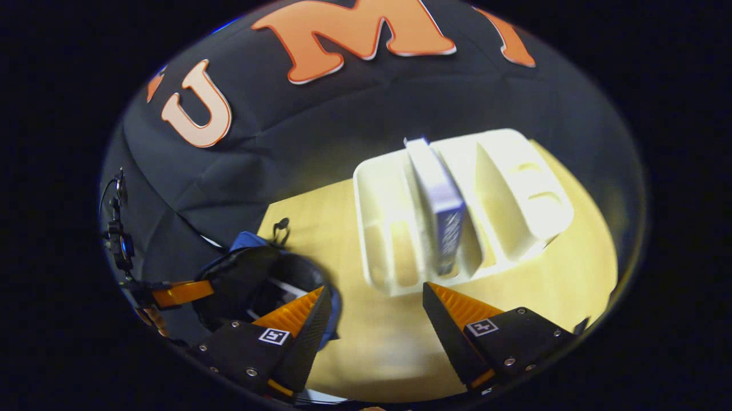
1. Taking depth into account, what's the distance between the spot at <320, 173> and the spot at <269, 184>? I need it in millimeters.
That's roughly 206 millimeters.
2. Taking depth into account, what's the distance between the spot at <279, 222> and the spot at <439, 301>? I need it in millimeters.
That's roughly 606 millimeters.
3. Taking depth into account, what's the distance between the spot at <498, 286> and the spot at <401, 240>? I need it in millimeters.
That's roughly 253 millimeters.
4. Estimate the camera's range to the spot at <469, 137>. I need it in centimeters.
That's 27.1 centimeters.
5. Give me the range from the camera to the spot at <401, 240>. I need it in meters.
Around 0.410 meters.
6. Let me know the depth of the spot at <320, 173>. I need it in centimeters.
About 57.1 centimeters.
